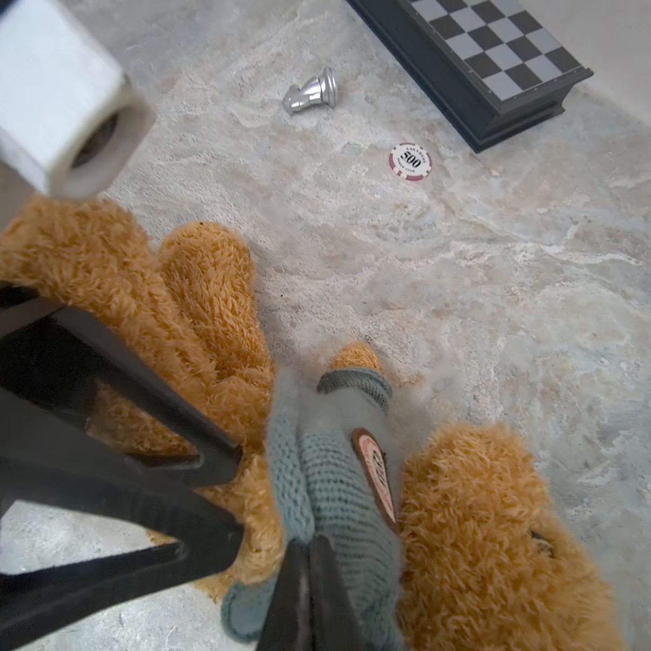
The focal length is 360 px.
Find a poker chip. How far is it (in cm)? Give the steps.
Position in the image: (408, 157)
Edge pixels: (395, 146), (425, 176)
Apparent size = sqrt((425 - 395)^2 + (176 - 146)^2) = 42 px
Real size: about 4.0 cm
Distance from the camera = focal length * real size / apparent size = 360 * 4.0 / 42 = 34.3 cm
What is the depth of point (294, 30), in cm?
39.0
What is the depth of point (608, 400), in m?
0.28
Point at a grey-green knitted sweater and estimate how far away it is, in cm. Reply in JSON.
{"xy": [329, 500], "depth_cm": 10.6}
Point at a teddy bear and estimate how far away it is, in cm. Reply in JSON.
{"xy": [502, 584], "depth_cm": 13.0}
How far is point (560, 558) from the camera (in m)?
0.14
